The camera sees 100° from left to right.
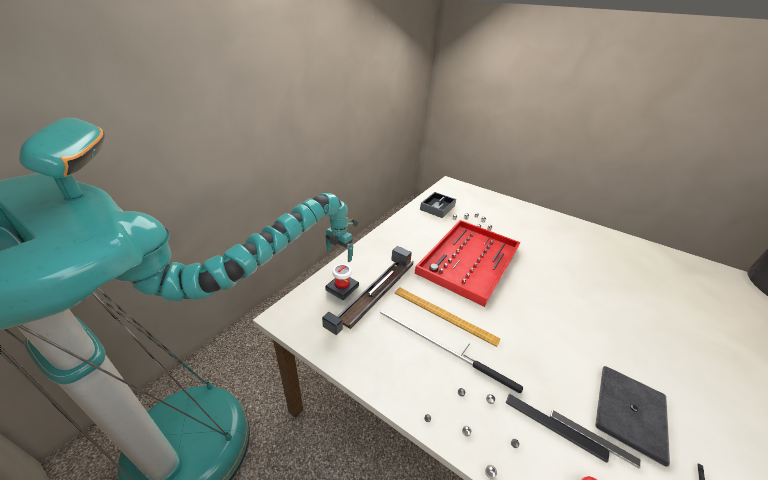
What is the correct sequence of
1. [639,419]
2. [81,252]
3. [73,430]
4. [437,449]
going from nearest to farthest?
[81,252], [437,449], [639,419], [73,430]

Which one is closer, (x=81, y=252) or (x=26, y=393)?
(x=81, y=252)

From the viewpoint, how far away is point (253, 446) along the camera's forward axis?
1.708 m

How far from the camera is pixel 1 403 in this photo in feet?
4.512

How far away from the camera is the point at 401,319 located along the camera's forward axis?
1502mm

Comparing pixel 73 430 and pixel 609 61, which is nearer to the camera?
pixel 73 430

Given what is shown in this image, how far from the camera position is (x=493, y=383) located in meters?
1.272

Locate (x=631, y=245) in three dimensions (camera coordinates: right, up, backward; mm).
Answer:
(1621, -36, -2128)

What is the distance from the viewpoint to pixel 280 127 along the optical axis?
2042 mm

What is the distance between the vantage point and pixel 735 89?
2.248 meters

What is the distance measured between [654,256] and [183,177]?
9.128 ft

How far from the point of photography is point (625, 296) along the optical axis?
1726 millimetres

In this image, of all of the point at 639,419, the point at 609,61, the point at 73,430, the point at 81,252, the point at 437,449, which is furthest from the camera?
the point at 609,61

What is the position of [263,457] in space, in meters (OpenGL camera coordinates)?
(-0.620, -1.118, -1.671)

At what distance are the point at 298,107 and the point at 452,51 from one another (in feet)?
6.174

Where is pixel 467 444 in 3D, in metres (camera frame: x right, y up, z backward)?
(0.279, -0.684, -1.087)

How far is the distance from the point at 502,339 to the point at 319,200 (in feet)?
3.272

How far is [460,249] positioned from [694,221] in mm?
2273

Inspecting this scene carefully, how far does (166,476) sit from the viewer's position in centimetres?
138.1

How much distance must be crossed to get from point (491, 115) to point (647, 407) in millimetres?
2743

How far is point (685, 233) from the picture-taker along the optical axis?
9.120 feet

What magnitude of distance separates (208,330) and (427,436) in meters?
1.702
